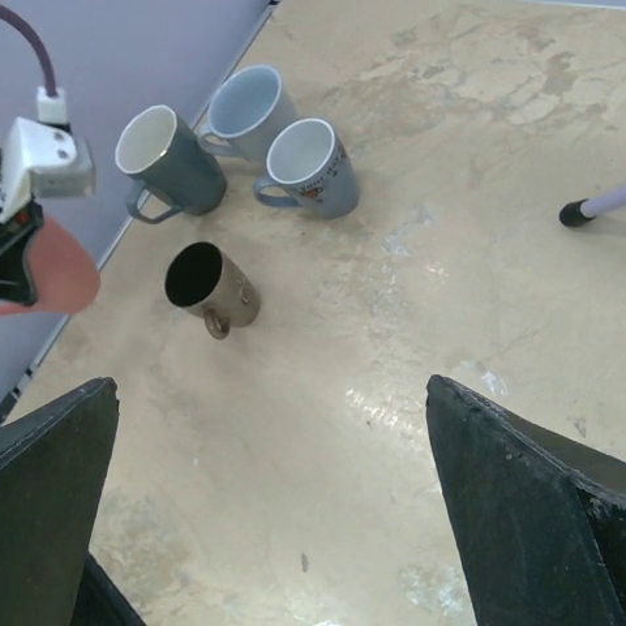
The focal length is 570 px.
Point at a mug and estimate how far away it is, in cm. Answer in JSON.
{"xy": [163, 162], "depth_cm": 57.3}
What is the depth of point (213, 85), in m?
0.794
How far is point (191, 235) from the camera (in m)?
0.669
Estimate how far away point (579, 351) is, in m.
0.419
